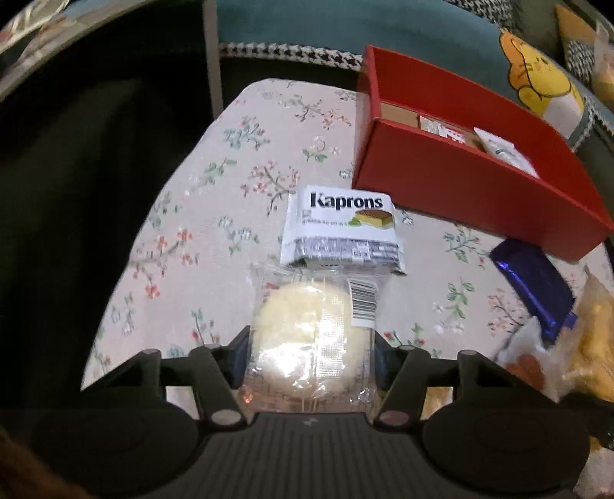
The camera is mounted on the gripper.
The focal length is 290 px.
**What distance is the spot at pixel <302, 116> from the camera at?**
Around 263 mm

**Taking the spot at pixel <163, 312> as the reference, how far behind it is the spot at pixel <91, 118> in depth?**
Around 63 mm

**Nearer to camera: the spot at pixel <242, 457>, or the spot at pixel <512, 313>?**
The spot at pixel <242, 457>

**Where along the depth axis is the spot at pixel <440, 309>, counting from the camera?**
Around 183 mm

**The spot at pixel <497, 179>: less than 70 mm from camera? True or false?**
False

**What distance is there between the spot at pixel <497, 179> and the spot at pixel <242, 457>?**
Around 216 mm

